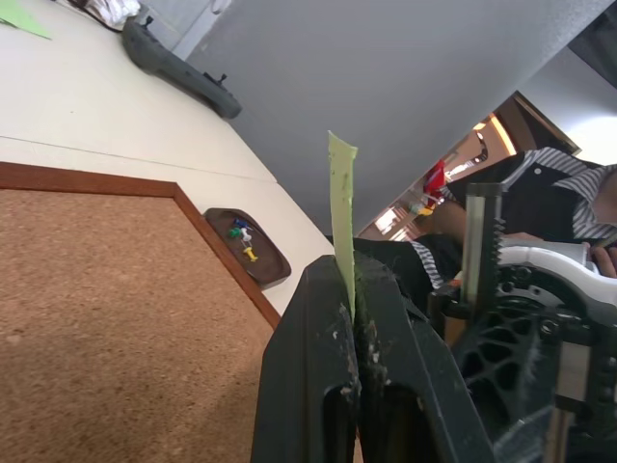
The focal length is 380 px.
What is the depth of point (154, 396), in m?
0.165
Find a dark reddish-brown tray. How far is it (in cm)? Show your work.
Pixel: (271, 269)
Endpoints: (221, 208), (279, 281)
Apparent size = sqrt((279 - 221)^2 + (281 - 208)^2) = 93 px
Physical size ≈ 9.0 cm
Distance from the camera = focal length * physical size / apparent size = 380 * 9.0 / 93 = 36.8 cm
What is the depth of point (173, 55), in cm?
55.1
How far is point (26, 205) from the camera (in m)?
0.186
